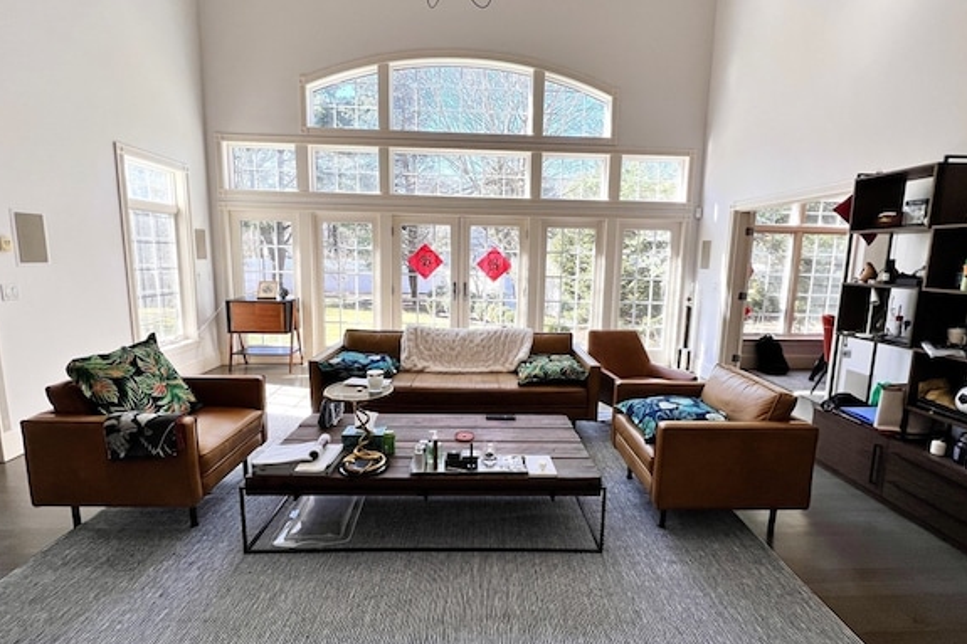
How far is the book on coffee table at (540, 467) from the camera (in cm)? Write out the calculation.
Edge pixels: (525, 465), (555, 466)
Actual size ≈ 14.8 cm
Size in the image = √((555 − 525)² + (466 − 465)²) = 30 px
Focal length ≈ 490 px
Distance from the camera = focal length × actual size ÷ size in the image = 490 × 14.8 ÷ 30 = 241.7 cm
